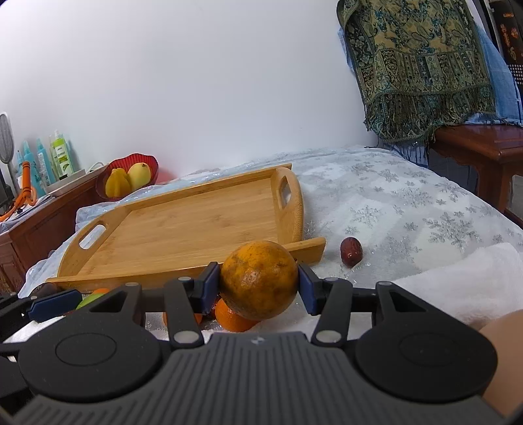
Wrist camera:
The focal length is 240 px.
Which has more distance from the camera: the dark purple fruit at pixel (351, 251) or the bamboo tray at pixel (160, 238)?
the bamboo tray

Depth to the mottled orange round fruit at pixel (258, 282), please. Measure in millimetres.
roughly 116 mm

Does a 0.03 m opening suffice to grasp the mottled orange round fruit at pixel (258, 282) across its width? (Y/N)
N

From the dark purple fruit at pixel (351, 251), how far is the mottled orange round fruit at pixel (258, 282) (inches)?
roughly 4.8 in

